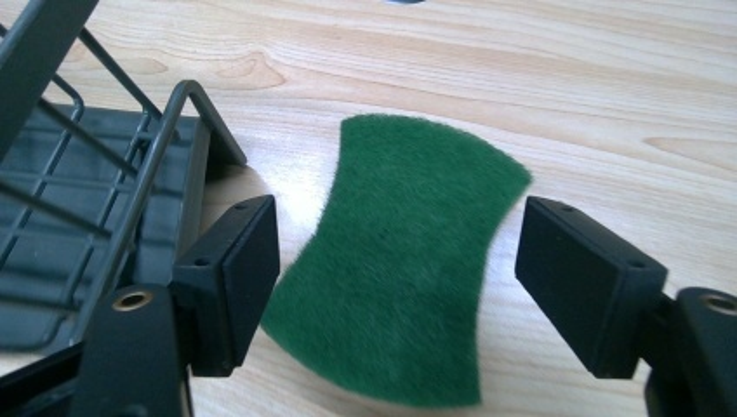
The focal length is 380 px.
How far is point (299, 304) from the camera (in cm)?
12.4
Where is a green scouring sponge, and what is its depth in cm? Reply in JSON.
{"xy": [369, 317], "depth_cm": 12.0}
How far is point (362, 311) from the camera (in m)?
0.121
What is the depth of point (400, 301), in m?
0.122
